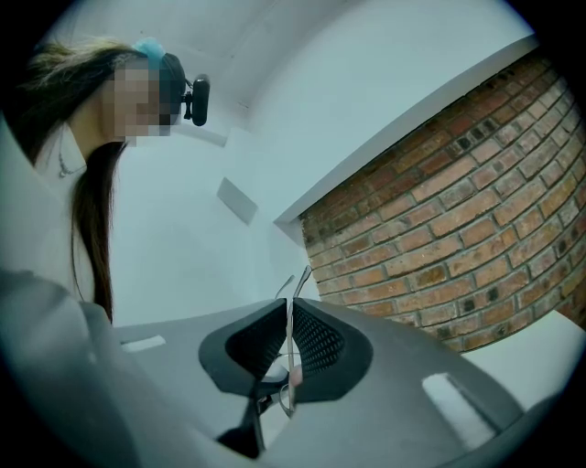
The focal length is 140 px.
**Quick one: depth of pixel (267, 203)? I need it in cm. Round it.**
67 centimeters

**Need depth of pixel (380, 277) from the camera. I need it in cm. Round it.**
41 centimeters

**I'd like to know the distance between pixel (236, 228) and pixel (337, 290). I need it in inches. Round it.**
21 inches

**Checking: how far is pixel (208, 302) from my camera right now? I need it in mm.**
446 millimeters

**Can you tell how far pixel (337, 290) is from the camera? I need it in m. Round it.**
0.53 meters

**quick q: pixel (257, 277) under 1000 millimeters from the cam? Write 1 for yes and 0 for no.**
1

